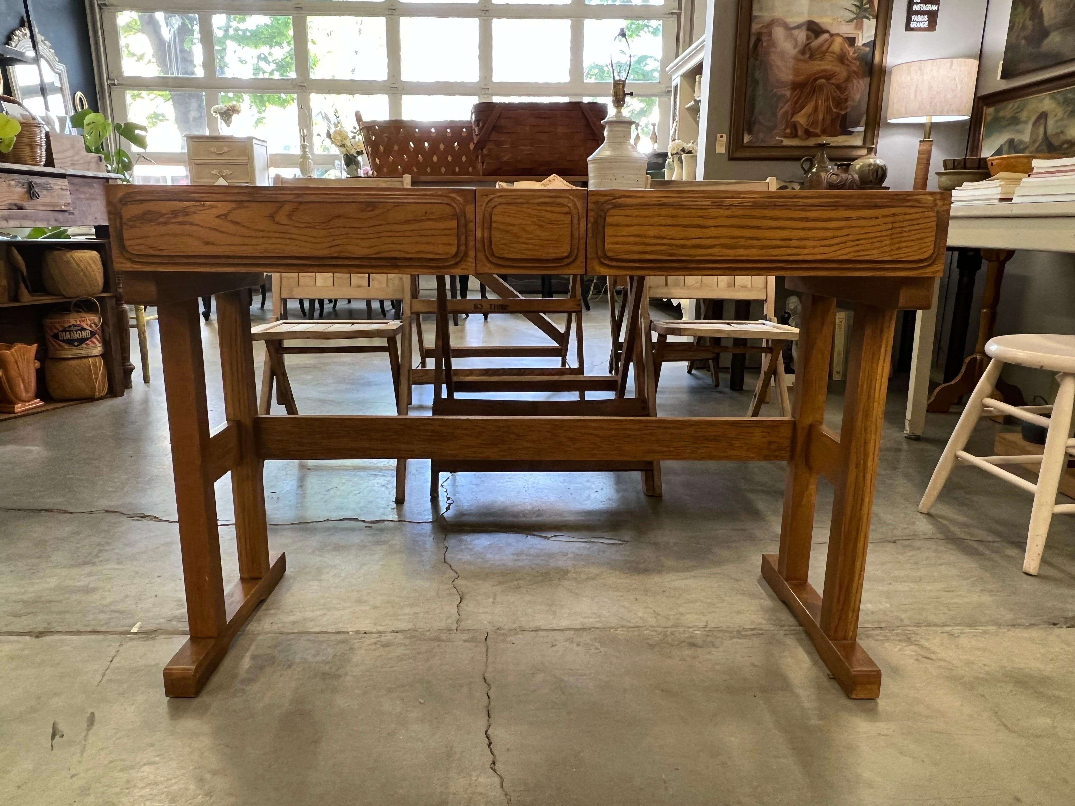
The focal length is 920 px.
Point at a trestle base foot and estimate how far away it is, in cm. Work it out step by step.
Pixel: (827, 648)
Edges: (761, 556), (875, 698)
Span in the image = sqrt((875 - 761)^2 + (698 - 556)^2) = 182 px
Physical span: about 28.4 cm
Depth = focal length * physical span / span in the image = 920 * 28.4 / 182 = 143.6 cm
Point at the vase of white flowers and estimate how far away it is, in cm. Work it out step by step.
Pixel: (347, 145)
Edges: (332, 110), (361, 175)
Span in the image = sqrt((361 - 332)^2 + (175 - 110)^2) = 71 px
Physical span: about 30.8 cm
Depth = focal length * physical span / span in the image = 920 * 30.8 / 71 = 399.1 cm
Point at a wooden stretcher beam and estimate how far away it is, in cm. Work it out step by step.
Pixel: (520, 436)
Edges: (254, 432), (787, 441)
Span in the image = sqrt((787 - 254)^2 + (441 - 432)^2) = 533 px
Physical span: about 93.2 cm
Depth = focal length * physical span / span in the image = 920 * 93.2 / 533 = 160.9 cm
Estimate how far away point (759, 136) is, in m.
3.487
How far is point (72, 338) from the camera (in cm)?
301.3
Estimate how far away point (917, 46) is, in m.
3.347
